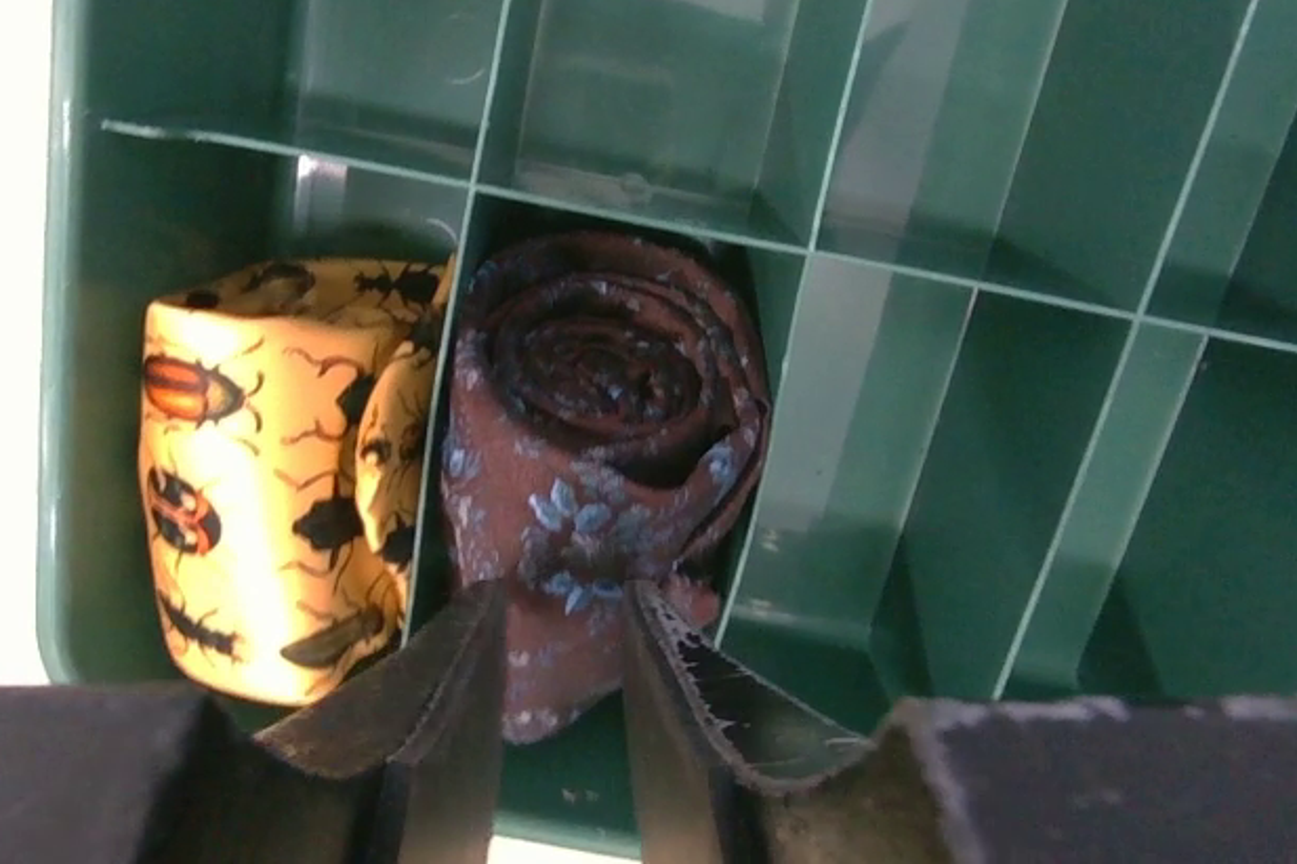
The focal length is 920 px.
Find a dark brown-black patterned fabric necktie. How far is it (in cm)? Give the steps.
Position in the image: (610, 375)
Edge pixels: (442, 474), (741, 506)
Size in pixels = √((741 - 442)² + (506 - 474)²) = 301 px
Actual size ≈ 5.4 cm
Depth = focal length × actual size / size in pixels = 920 × 5.4 / 301 = 16.5 cm
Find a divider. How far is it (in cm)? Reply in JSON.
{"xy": [1295, 438], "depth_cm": 19.3}
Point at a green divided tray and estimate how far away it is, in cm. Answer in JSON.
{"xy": [1024, 95], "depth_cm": 21.2}
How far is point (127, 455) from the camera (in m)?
0.17
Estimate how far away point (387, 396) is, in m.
0.16
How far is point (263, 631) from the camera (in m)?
0.16
